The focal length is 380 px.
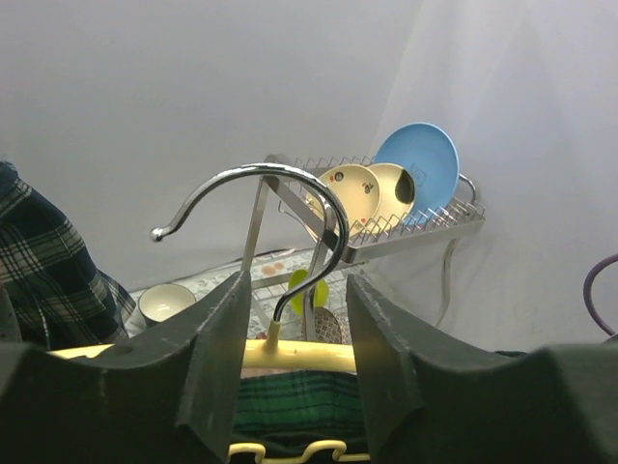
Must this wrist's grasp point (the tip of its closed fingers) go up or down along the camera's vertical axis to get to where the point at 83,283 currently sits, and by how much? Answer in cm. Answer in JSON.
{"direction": "down", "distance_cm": 3.9}

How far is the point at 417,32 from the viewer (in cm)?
89.7

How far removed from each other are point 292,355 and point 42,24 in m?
0.642

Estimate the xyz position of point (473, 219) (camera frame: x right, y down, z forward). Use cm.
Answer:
(33.7, -3.0, 73.7)

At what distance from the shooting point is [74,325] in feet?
1.501

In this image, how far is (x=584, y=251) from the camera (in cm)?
69.3

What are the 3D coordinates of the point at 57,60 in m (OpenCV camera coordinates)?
(-0.376, -0.270, 0.577)

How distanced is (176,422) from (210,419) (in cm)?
2.5

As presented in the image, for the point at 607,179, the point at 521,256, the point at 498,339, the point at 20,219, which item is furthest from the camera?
the point at 498,339

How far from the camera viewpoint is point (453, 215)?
73.2 cm

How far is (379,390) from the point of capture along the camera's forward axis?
3.54 inches

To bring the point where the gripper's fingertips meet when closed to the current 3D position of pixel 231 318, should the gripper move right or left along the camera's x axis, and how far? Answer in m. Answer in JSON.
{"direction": "left", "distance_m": 0.020}

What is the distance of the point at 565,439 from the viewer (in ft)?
0.108

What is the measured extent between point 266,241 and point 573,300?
74.1cm

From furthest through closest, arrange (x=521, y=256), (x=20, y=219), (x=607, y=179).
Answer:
(x=521, y=256), (x=607, y=179), (x=20, y=219)

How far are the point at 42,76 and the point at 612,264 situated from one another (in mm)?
1000

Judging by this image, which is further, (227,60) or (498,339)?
(498,339)

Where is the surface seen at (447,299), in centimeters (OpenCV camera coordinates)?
(33.6, 14.6, 86.8)

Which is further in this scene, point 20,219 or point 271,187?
point 271,187

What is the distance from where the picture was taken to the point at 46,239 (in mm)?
402

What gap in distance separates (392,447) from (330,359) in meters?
0.079

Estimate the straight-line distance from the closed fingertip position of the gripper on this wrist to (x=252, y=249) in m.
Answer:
0.652

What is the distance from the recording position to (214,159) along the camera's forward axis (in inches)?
32.84

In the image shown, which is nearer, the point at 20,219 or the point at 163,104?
the point at 20,219

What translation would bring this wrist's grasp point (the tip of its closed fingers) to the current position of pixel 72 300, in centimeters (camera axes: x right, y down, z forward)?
(-26.9, 5.8, 29.4)

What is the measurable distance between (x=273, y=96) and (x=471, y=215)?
482mm

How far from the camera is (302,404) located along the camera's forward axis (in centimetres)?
22.8
